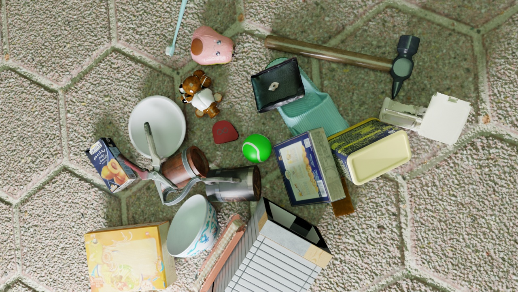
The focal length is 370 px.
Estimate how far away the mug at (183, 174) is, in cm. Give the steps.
Edges: (158, 194), (202, 151)
True size ≈ 14.0 cm
Size in the image = √((202 - 158)² + (194 - 151)²) = 62 px
Depth = focal length × true size / size in the image = 370 × 14.0 / 62 = 83.5 cm
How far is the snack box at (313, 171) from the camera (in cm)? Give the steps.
Edges: (299, 134), (322, 203)
True size ≈ 15.0 cm
Size in the image = √((322 - 299)² + (203 - 134)²) = 73 px
Depth = focal length × true size / size in the image = 370 × 15.0 / 73 = 76.0 cm
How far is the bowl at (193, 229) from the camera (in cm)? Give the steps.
Edges: (193, 195), (193, 256)
True size ≈ 13.8 cm
Size in the image = 256 - 195 = 61 px
Depth = focal length × true size / size in the image = 370 × 13.8 / 61 = 83.7 cm
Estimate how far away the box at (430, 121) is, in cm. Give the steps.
Edges: (384, 98), (464, 125)
True size ≈ 15.8 cm
Size in the image = √((464 - 384)² + (125 - 98)²) = 84 px
Depth = focal length × true size / size in the image = 370 × 15.8 / 84 = 69.6 cm
